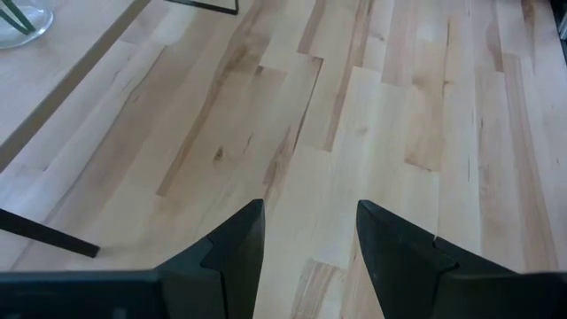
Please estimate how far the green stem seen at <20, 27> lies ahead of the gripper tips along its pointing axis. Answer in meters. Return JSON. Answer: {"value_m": 0.135}
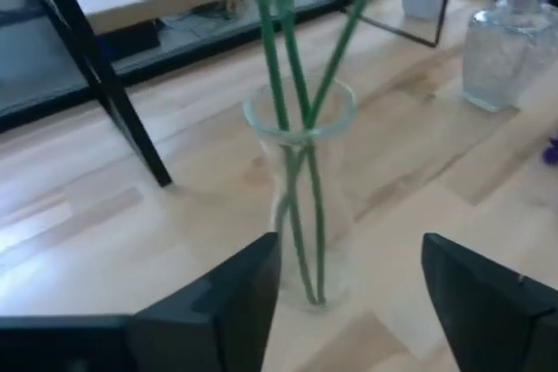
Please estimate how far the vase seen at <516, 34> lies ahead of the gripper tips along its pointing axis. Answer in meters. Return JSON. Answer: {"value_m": 0.234}
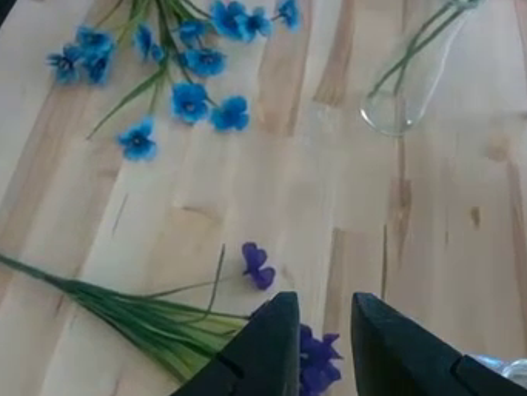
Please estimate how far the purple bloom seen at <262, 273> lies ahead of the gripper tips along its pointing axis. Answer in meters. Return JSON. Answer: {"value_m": 0.244}
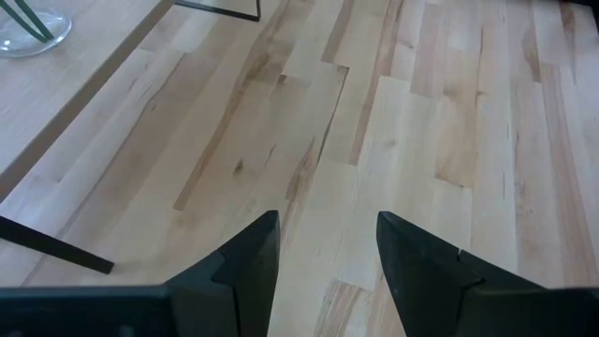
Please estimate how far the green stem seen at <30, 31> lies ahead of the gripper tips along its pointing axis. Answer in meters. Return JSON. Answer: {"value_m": 0.140}
